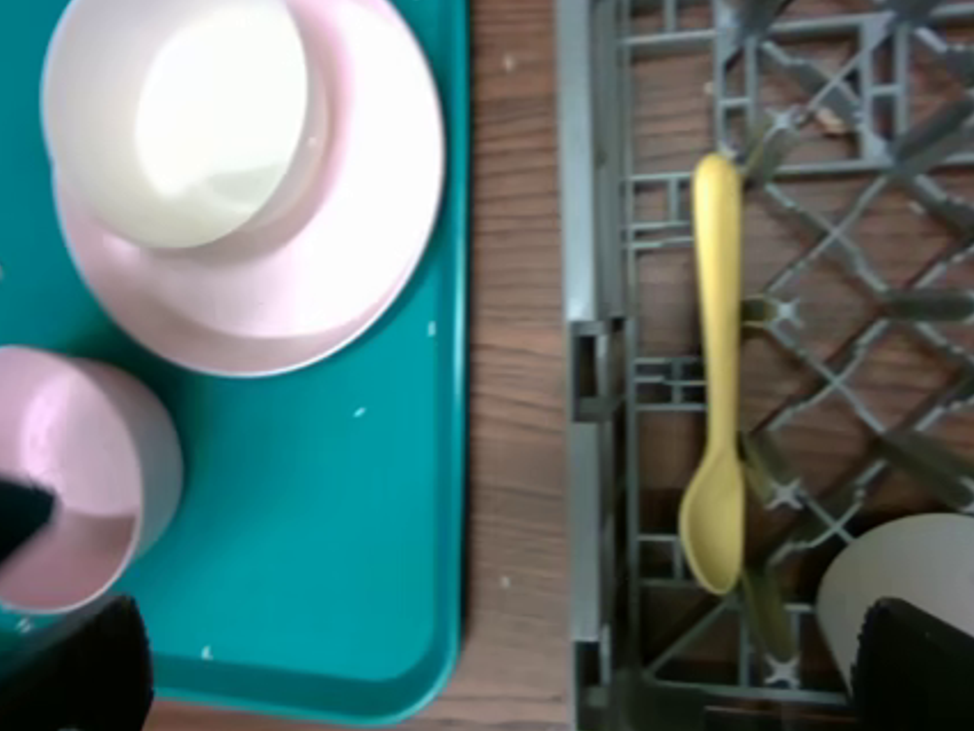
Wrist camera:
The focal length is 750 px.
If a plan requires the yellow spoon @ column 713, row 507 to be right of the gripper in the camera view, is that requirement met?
Yes.
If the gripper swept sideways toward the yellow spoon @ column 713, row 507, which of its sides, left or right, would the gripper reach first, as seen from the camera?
Left.
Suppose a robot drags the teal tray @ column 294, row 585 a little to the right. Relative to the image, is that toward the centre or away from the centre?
Toward the centre.
